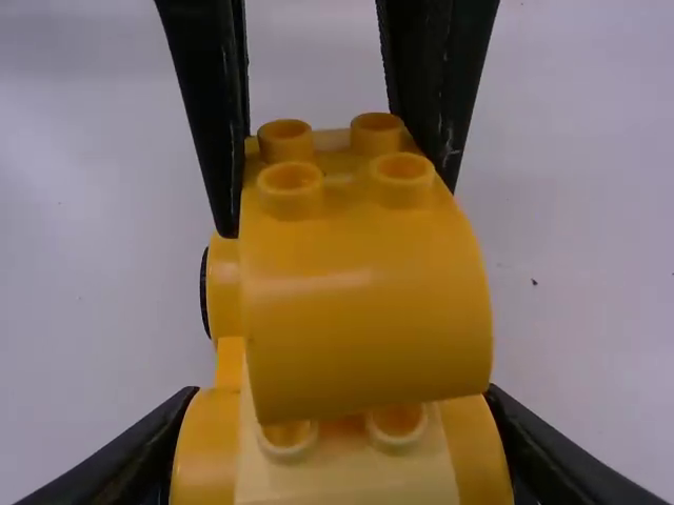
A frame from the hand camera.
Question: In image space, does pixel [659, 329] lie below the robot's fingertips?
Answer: No

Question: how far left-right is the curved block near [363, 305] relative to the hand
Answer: 0.1 inches to the right

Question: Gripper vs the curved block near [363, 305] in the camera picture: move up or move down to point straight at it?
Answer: Up

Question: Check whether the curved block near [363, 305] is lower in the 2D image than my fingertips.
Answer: No

